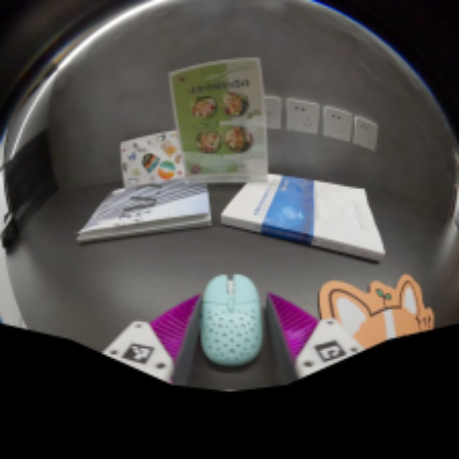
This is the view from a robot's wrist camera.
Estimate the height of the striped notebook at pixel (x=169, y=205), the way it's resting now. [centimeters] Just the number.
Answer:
2
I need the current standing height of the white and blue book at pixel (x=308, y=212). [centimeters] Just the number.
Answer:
3
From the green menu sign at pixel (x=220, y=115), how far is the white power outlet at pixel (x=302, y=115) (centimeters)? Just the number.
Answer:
21
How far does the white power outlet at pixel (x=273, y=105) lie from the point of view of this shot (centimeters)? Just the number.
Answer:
36
